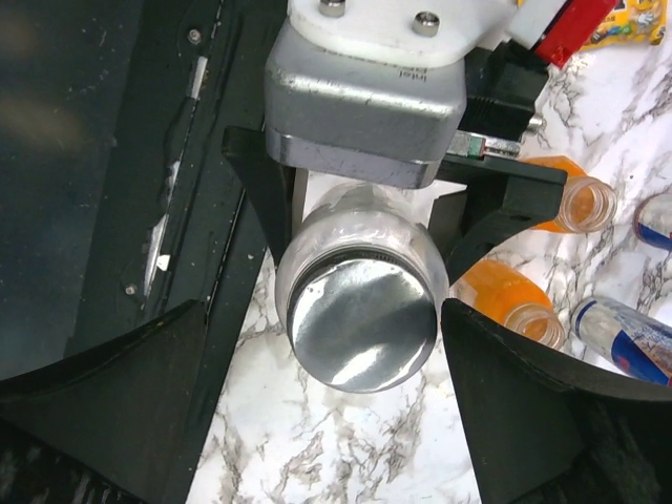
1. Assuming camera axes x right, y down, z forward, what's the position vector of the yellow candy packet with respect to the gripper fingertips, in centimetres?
[24.9, -21.0, 18.4]
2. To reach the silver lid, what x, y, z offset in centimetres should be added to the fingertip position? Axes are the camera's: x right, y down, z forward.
[1.4, 0.5, -0.6]
